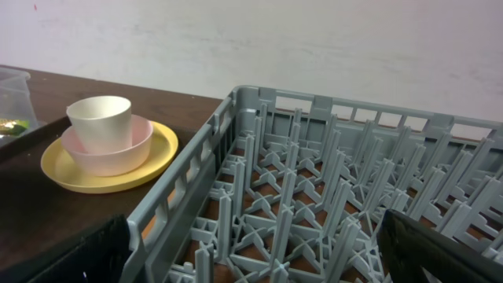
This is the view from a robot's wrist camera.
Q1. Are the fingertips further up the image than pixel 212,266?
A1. Yes.

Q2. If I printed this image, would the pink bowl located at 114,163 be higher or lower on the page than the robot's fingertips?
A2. In the image, the pink bowl located at 114,163 appears higher than the robot's fingertips.

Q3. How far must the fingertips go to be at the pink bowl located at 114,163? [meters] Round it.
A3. 0.30 meters in a straight line.

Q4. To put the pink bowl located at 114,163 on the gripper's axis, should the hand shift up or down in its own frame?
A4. Move down.

